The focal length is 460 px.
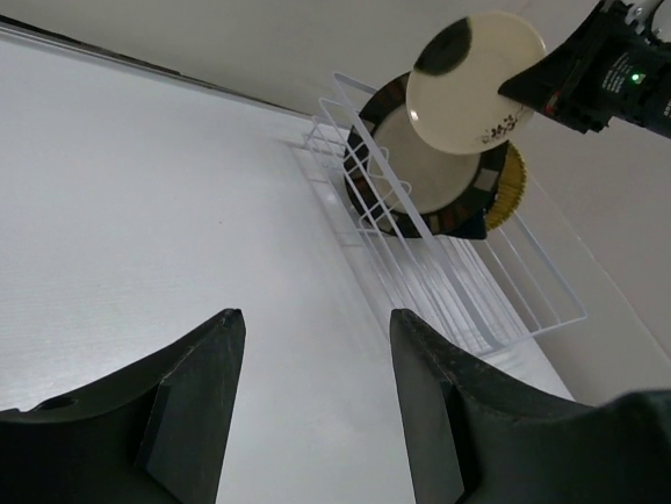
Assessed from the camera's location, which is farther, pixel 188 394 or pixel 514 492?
pixel 188 394

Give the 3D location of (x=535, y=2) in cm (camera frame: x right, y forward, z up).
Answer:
(34.2, 78.4, 42.5)

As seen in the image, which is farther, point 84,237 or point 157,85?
point 157,85

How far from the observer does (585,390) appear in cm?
74.9

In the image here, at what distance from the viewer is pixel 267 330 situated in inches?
16.21

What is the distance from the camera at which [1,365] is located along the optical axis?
0.868 ft

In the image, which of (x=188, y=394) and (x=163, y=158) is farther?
(x=163, y=158)

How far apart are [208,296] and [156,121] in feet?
0.727

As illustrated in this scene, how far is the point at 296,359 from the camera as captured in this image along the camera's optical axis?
411mm

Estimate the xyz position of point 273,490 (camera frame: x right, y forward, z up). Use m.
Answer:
(-0.045, 0.322, -0.173)

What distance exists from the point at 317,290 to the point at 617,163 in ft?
1.788

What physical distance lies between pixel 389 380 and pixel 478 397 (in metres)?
0.418

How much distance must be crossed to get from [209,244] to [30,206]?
0.477 feet

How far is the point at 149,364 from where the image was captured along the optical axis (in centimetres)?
9.5

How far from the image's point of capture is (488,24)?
476mm

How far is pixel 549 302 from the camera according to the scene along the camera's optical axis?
0.783 meters

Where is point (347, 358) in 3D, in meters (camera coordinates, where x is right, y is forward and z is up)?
(0.012, 0.455, -0.107)

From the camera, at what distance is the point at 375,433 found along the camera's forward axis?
41.7cm

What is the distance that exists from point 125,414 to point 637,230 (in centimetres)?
80.6

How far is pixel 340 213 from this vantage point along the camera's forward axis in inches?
24.22

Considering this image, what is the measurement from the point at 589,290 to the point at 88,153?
2.435ft

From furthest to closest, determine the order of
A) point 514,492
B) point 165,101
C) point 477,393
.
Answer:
point 165,101 → point 477,393 → point 514,492

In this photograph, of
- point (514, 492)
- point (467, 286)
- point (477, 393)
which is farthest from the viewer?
point (467, 286)
